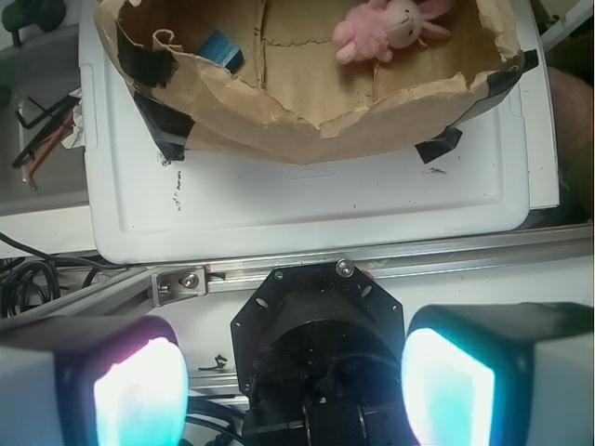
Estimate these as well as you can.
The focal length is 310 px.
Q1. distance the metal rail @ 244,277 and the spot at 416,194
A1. The straight-line distance between the metal rail @ 244,277 and the spot at 416,194 is 18.2 cm.

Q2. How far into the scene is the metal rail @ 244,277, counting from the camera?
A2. The metal rail @ 244,277 sits 30.6 cm from the camera.

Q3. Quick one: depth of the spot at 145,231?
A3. The spot at 145,231 sits 30.7 cm from the camera.

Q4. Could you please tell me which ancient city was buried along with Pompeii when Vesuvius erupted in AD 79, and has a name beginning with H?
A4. Herculaneum

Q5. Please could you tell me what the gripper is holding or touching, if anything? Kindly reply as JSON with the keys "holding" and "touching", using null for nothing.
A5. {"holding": null, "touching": null}

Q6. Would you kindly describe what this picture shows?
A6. A robot's gripper with two glowing fingertips faces a white plastic surface, on which an open brown paper or cardboard container holds a pink plush toy and a small blue object.

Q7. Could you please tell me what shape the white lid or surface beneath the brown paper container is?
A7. Rectangular with rounded corners

